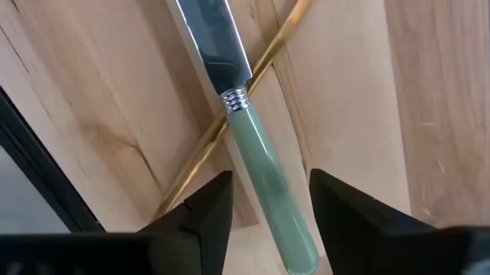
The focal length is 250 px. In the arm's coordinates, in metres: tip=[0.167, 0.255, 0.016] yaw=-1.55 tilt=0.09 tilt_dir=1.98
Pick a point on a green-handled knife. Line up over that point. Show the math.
Green-handled knife: pixel (263, 169)
Where the gripper would land: (273, 173)
Error right in the image ≈ -0.004 m
Error up in the image ≈ 0.002 m
Image right, in the arm's axes = (cos(yaw), sin(yaw)) = (cos(-1.55), sin(-1.55)) = (0.021, -1.000)
Image up, in the arm's axes = (-sin(yaw), cos(yaw)) = (1.000, 0.021)
Move = error right × image right + error up × image up = -0.004 × (0.021, -1.000) + 0.002 × (1.000, 0.021) = (0.002, 0.004) m
Target = tip + move = (0.167, 0.255) + (0.002, 0.004) = (0.169, 0.259) m
Length of the move = √(0.002² + 0.004²) = 0.004 m
Lined up already (within 0.02 m)? 0.004 < 0.02, so yes
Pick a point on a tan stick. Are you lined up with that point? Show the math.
Tan stick: pixel (207, 143)
Where the gripper would land: (273, 173)
Error right in the image ≈ -0.035 m
Error up in the image ≈ 0.006 m
Image right, in the arm's axes = (cos(yaw), sin(yaw)) = (cos(-1.55), sin(-1.55)) = (0.021, -1.000)
Image up, in the arm's axes = (-sin(yaw), cos(yaw)) = (1.000, 0.021)
Move = error right × image right + error up × image up = -0.035 × (0.021, -1.000) + 0.006 × (1.000, 0.021) = (0.005, 0.035) m
Target = tip + move = (0.167, 0.255) + (0.005, 0.035) = (0.172, 0.290) m
Length of the move = √(0.005² + 0.035²) = 0.035 m
Lined up (within 0.02 m)? 0.035 ≥ 0.02, so no
